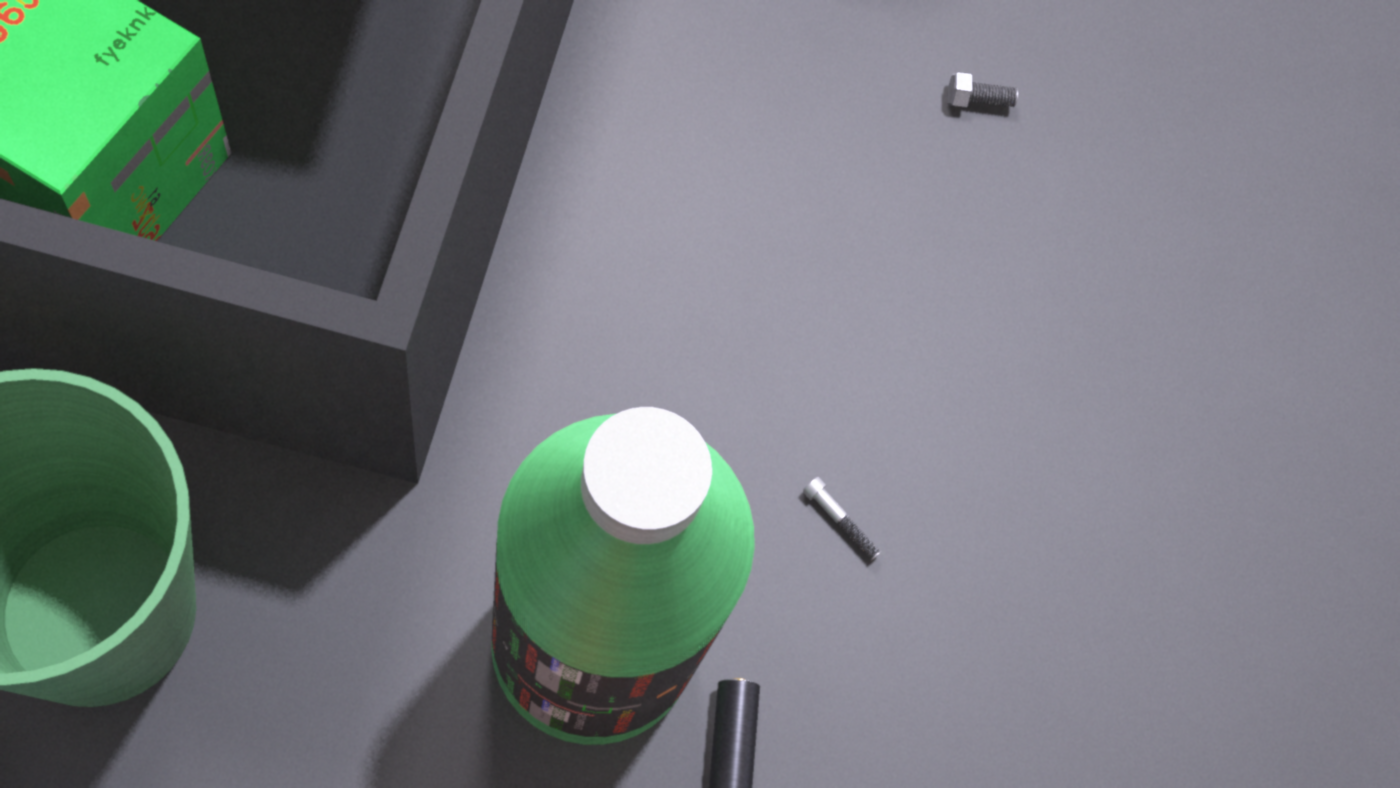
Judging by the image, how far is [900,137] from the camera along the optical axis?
0.65 meters

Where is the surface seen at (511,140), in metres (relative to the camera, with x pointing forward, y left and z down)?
(0.571, 0.065, -0.088)

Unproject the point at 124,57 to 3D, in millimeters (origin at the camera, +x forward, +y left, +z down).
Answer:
(527, 184, -107)

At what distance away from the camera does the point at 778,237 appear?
624mm

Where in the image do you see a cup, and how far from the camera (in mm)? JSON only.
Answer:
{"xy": [89, 542], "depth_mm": 545}

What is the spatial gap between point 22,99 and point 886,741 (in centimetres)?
34.9

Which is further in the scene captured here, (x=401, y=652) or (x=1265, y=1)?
(x=1265, y=1)

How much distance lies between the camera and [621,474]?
38.6 centimetres

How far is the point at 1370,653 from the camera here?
0.59 meters

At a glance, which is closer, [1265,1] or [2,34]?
[2,34]

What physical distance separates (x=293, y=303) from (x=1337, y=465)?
1.279ft

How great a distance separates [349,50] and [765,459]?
0.727ft

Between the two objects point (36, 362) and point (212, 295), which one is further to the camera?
point (36, 362)

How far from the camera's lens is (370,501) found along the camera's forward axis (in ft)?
1.86

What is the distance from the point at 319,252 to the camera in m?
0.59

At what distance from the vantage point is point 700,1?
2.157ft

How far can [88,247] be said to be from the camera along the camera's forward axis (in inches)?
18.07

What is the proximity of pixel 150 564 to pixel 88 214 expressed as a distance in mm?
116
